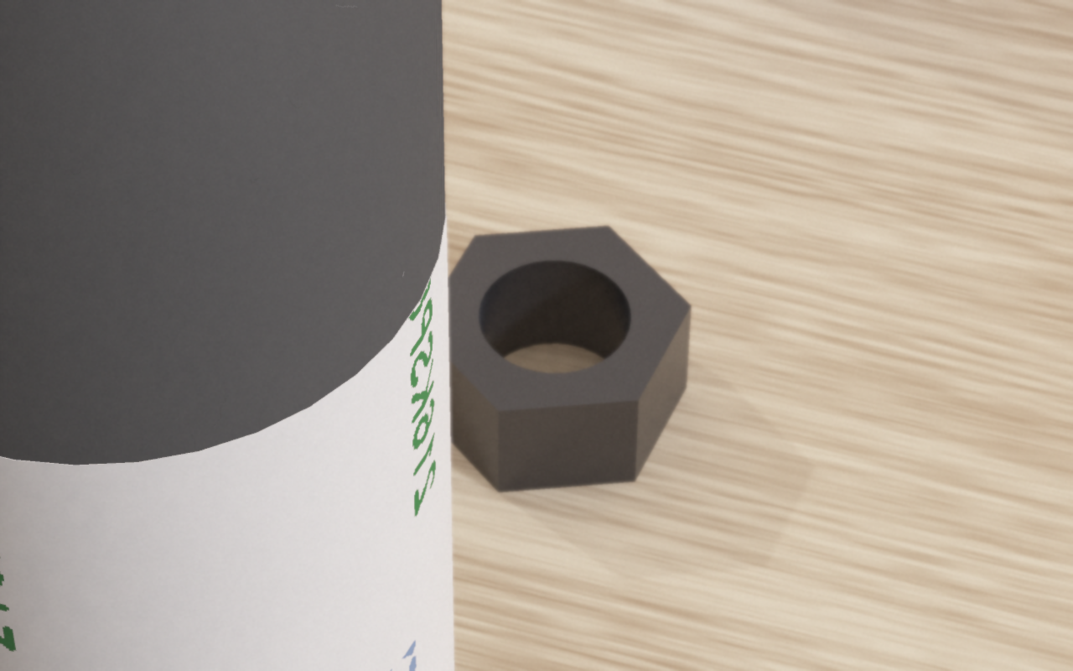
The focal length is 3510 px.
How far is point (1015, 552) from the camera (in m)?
0.558
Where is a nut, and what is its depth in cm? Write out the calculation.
Position in the image: (572, 309)
Endpoints: (568, 228), (573, 486)
Size in pixels = sqrt((573 - 568)**2 + (486 - 228)**2) = 258 px
Physical size ~ 4.3 cm
Distance = focal length * physical size / size in pixels = 3510 * 4.3 / 258 = 58.5 cm
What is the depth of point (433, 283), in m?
0.394
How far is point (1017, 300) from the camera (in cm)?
59.5
